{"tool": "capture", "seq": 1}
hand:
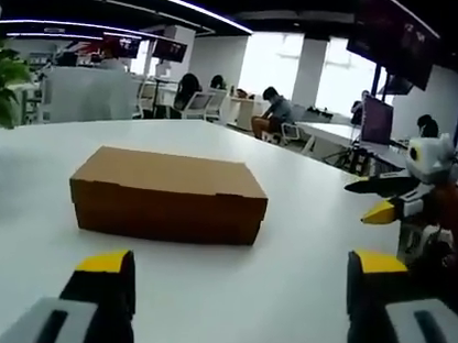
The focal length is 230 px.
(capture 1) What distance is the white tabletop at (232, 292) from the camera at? 270 millimeters
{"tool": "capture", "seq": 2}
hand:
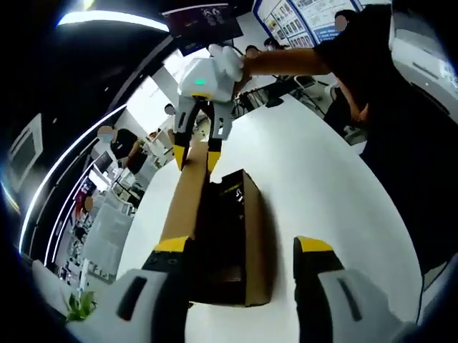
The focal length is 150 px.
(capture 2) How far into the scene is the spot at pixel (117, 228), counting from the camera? 735 millimeters
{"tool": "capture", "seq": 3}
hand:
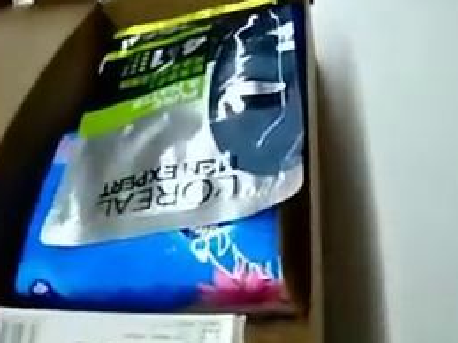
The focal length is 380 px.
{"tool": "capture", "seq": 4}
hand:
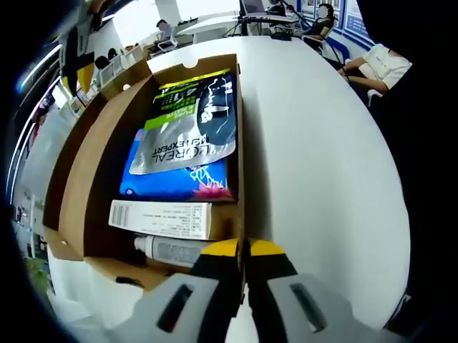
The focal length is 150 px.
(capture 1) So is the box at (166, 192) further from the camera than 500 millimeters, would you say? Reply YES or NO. NO
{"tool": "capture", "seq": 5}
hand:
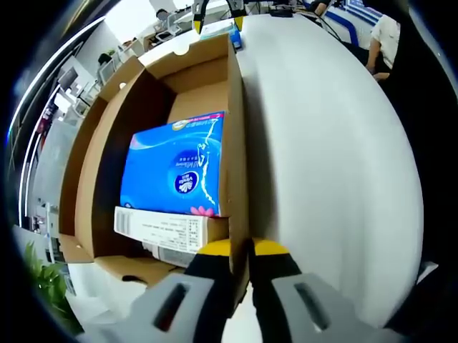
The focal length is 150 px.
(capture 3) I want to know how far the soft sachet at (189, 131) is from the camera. 170 millimeters
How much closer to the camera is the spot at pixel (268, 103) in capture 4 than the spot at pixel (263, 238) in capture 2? 51 millimeters
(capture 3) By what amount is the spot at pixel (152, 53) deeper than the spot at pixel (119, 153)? 47 millimeters
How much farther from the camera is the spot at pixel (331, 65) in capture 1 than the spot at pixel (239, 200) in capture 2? 4419 millimeters
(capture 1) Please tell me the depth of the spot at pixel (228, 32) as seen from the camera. 5899 millimeters
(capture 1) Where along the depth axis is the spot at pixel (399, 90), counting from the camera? 1320 millimeters
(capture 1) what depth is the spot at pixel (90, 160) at 332 millimeters
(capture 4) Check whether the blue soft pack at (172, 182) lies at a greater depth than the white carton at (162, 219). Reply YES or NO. YES
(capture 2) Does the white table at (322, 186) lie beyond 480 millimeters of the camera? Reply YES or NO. NO
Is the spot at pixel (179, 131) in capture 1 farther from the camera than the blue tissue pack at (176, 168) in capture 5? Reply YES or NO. YES
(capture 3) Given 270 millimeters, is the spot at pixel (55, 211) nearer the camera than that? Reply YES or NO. YES
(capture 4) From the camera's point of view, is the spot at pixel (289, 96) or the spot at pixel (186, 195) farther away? The spot at pixel (289, 96)
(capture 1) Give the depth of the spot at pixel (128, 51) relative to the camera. 3195 millimeters
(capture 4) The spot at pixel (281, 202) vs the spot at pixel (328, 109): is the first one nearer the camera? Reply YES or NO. YES
